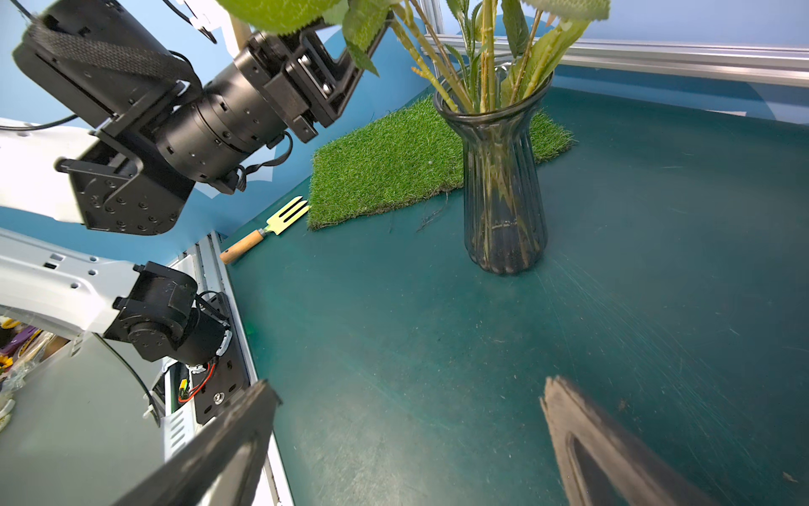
To bring the vase and the gripper together by moving only the gripper, which way should it go in the camera view: left or right?

Right

After mirroring the image top-to-bottom, on which side of the gripper, right or left, would the vase sit?

Right

